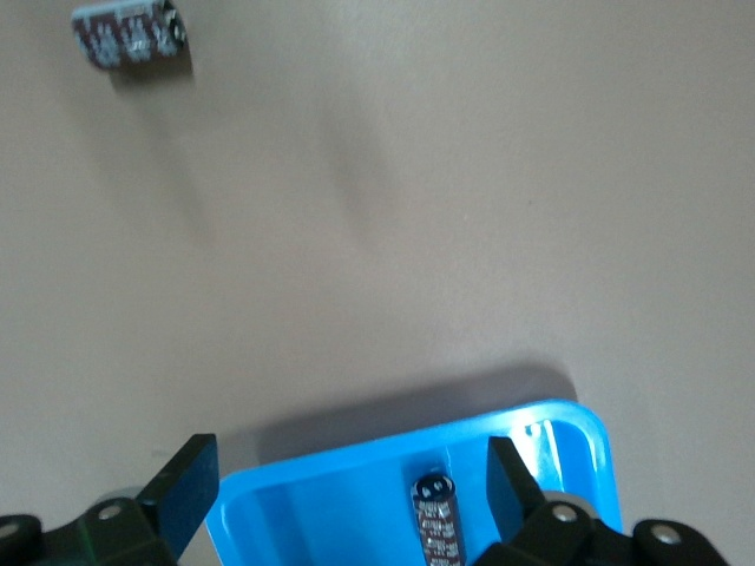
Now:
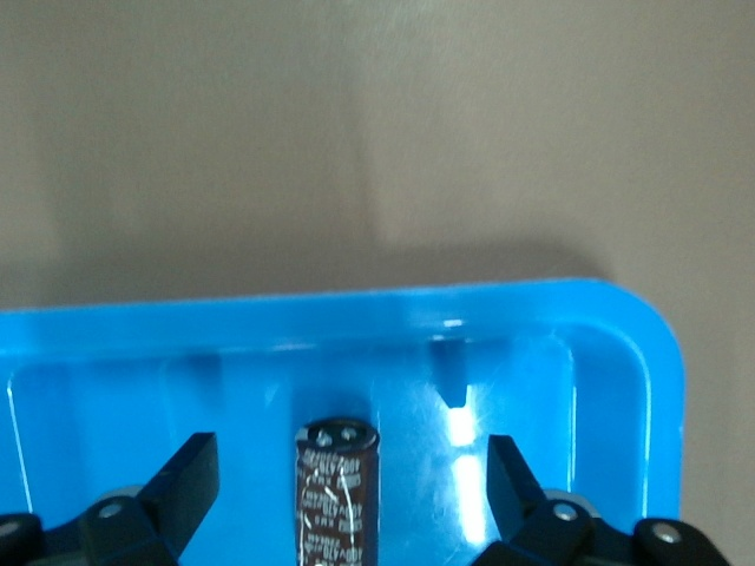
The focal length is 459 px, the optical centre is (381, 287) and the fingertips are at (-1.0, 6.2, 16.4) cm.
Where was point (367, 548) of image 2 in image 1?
[459, 542]
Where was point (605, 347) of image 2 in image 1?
[566, 429]
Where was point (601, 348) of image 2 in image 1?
[564, 430]
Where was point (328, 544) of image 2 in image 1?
[439, 543]
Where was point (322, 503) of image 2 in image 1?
[432, 525]
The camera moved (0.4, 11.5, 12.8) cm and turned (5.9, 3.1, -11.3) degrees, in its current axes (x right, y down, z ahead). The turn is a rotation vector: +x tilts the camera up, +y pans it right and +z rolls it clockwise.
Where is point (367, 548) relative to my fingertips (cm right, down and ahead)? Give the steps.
Same point in image 1: (459, 542)
Lens distortion: small
Corrected for the turn = (459, 542) rotated by (-5.9, -3.1, 11.3) degrees = (379, 615)
Shift in y = 615 - 548 = 67 px
Pixels from centre = 615 - 287 = 328 px
Depth = (focal length · move down - pixels from centre · move ahead) / shift = (459 · 11.5 - 328 · 12.8) / 67 = (5278.5 - 4198.4) / 67 = 1080.1 / 67 = 16.1 cm
Right of the camera = (x - centre x) · depth / focal length = (367 - 381) · 16.1 / 459 = -0.5 cm
Down from the camera = (y - centre y) · depth / focal length = (548 - 287) · 16.1 / 459 = 9.2 cm
From the fingertips = (right, down, depth) - fingertips = (-0.5, 9.2, 16.1) - (-1.0, 6.2, 16.4) = (0.5, 3.0, -0.3) cm
If I closed now, would that point be between the fingertips? no
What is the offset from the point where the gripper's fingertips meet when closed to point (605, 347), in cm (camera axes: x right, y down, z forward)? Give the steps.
Same point in image 1: (566, 429)
Lens distortion: small
Corrected for the turn = (566, 429) rotated by (-5.9, -3.1, 11.3) degrees = (508, 512)
Shift in y = 512 - 347 = 165 px
Pixels from centre = 512 - 287 = 225 px
Depth = (focal length · move down - pixels from centre · move ahead) / shift = (459 · 11.5 - 225 · 12.8) / 165 = (5278.5 - 2880) / 165 = 2398.5 / 165 = 14.5 cm
Right of the camera = (x - centre x) · depth / focal length = (605 - 381) · 14.5 / 459 = 7.1 cm
Down from the camera = (y - centre y) · depth / focal length = (347 - 287) · 14.5 / 459 = 1.9 cm
From the fingertips = (right, down, depth) - fingertips = (7.1, 1.9, 14.5) - (-1.0, 6.2, 16.4) = (8.1, -4.3, -1.9) cm
If I closed now, would that point be between the fingertips? no
